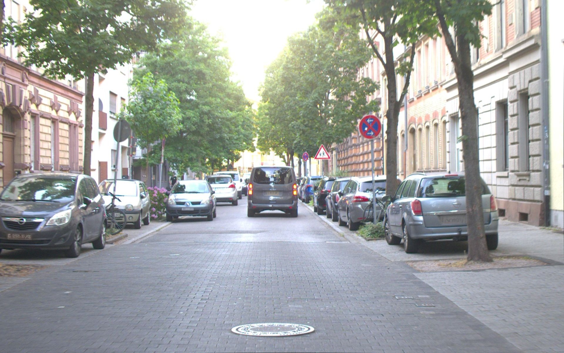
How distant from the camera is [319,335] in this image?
30.1ft

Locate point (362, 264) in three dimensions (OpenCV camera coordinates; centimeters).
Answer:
(138, 151, 1675)

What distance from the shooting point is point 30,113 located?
3348 cm

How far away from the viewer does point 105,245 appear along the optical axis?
21.2m

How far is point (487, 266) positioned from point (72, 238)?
750cm

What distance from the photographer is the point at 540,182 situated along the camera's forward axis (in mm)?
24990

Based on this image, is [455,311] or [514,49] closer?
[455,311]

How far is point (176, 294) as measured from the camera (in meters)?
12.1

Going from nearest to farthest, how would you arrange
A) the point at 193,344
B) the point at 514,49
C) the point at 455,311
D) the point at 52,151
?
the point at 193,344, the point at 455,311, the point at 514,49, the point at 52,151

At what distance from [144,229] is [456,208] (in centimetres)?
1310

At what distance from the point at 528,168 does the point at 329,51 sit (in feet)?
81.3

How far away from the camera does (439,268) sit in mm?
15785

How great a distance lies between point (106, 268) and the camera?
15.8m

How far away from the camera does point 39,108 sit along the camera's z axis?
34.8m

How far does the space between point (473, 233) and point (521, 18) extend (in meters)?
11.0

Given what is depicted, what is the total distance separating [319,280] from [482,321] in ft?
12.8

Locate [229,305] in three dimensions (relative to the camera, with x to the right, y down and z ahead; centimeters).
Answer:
(-55, 145, 1108)

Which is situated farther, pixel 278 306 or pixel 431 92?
pixel 431 92

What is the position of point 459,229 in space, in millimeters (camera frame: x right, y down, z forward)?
(3156, 983, 17735)

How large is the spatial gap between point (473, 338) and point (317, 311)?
222 centimetres

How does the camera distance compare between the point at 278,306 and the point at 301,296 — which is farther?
the point at 301,296

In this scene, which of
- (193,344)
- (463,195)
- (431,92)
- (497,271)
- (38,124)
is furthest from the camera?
(431,92)

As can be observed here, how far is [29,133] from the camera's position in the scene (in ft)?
110
